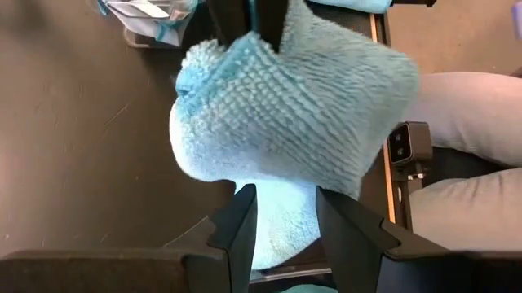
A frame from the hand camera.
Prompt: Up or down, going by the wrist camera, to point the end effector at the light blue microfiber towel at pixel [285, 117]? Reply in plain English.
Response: Head up to aim at the light blue microfiber towel at pixel [285, 117].

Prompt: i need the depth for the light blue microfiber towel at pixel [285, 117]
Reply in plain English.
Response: Maybe 8.0 cm.

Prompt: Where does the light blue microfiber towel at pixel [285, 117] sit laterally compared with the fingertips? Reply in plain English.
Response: 0.3 cm left, approximately.

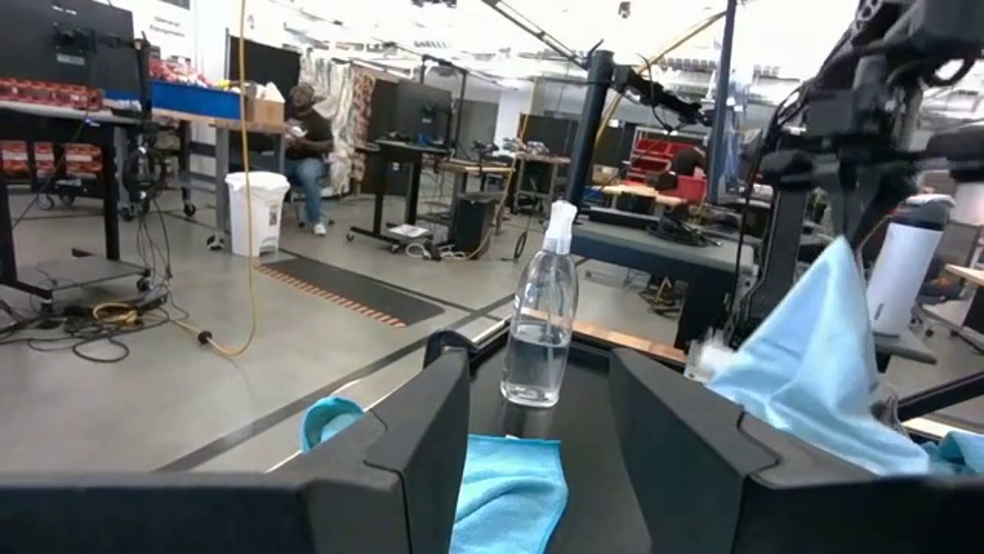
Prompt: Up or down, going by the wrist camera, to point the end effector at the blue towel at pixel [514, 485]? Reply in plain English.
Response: Head down to aim at the blue towel at pixel [514, 485].

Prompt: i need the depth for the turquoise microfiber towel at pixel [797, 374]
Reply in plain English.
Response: Maybe 45.0 cm.

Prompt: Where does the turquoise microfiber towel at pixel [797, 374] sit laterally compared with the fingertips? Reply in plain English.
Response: 26.3 cm right, approximately.

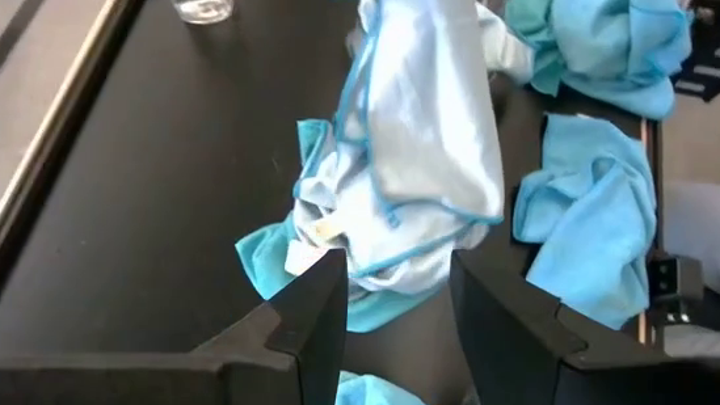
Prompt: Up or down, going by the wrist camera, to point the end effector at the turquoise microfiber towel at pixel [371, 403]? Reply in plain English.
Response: Head down to aim at the turquoise microfiber towel at pixel [371, 403].

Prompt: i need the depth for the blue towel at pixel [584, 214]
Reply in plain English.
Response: Maybe 45.9 cm.

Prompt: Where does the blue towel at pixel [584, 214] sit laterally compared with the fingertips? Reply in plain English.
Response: 23.0 cm right, approximately.

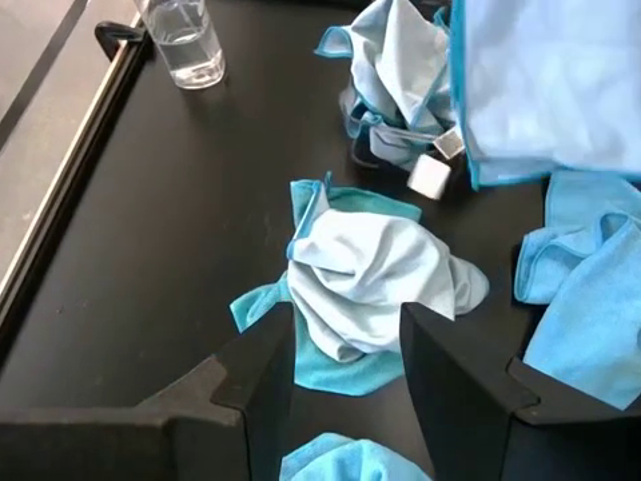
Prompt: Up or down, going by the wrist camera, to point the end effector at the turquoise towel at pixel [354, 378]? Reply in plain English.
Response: Head down to aim at the turquoise towel at pixel [354, 378].

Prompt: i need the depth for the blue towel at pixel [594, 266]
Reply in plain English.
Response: Maybe 43.8 cm.

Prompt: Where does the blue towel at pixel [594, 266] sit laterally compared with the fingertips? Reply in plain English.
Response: 28.0 cm right, approximately.

